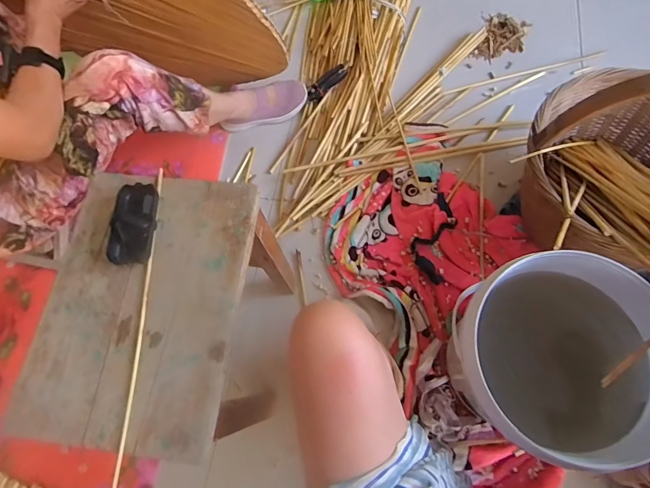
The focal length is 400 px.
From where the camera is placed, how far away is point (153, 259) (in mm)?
536

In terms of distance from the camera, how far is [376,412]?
452mm

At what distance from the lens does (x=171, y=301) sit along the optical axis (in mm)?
519

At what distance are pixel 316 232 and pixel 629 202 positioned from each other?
2.151 ft

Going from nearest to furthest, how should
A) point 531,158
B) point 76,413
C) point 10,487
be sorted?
point 76,413, point 531,158, point 10,487

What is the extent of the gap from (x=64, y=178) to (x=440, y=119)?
90.8 centimetres

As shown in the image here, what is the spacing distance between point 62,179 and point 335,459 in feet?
2.365

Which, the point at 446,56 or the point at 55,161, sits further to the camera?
the point at 446,56

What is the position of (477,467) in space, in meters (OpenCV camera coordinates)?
(0.296, 0.431, 0.760)

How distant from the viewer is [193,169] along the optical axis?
1280mm

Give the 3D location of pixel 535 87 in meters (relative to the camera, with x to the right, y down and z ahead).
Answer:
(0.603, -0.446, 1.095)

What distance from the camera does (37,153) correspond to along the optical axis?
705 millimetres

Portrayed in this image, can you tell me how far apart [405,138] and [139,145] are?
815 millimetres

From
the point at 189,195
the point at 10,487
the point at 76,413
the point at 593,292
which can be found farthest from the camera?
the point at 10,487

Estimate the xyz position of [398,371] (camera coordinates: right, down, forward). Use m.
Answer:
(0.158, 0.270, 0.844)

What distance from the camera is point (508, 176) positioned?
994 mm

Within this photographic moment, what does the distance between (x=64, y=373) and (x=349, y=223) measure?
2.132 ft

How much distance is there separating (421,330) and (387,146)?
19.28 inches

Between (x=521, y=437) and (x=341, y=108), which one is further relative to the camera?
(x=341, y=108)

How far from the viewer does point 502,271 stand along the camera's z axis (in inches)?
23.80

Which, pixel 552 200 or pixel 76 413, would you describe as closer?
pixel 76 413

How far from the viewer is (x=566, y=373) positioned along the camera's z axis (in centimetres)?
74.4

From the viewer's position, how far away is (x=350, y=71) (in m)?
1.120
